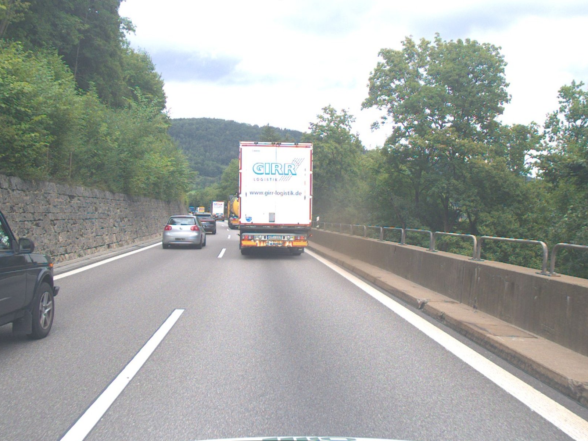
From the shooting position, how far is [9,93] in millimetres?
14317

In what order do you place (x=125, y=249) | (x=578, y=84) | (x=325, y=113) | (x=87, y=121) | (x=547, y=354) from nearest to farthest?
(x=547, y=354) < (x=87, y=121) < (x=125, y=249) < (x=578, y=84) < (x=325, y=113)

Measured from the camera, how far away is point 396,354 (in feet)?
22.1

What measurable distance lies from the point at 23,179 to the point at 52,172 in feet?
10.9

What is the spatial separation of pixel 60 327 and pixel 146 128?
75.7ft

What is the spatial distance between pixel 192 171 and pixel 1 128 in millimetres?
47898

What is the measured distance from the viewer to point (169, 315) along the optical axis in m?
8.91

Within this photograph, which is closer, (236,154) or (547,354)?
(547,354)

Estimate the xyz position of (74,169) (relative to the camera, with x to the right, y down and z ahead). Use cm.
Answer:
(-814, -179, 2175)

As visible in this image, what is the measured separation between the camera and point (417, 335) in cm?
785

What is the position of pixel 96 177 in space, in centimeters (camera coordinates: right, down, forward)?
(-821, -170, 2439)

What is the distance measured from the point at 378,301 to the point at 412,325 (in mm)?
2320

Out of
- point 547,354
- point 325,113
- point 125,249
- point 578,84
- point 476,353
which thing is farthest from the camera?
point 325,113

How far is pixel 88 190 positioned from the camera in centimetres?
2257

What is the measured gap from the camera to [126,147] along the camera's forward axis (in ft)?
96.2

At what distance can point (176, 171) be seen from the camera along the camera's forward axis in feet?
160

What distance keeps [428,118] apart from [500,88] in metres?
4.33

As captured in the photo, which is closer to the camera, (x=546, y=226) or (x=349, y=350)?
(x=349, y=350)

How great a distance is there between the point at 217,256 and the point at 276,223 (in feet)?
10.0

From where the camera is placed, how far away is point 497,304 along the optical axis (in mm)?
8814

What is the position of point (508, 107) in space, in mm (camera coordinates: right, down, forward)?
(10548, -5328, 29543)

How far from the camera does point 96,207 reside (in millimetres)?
23052

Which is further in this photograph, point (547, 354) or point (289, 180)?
point (289, 180)
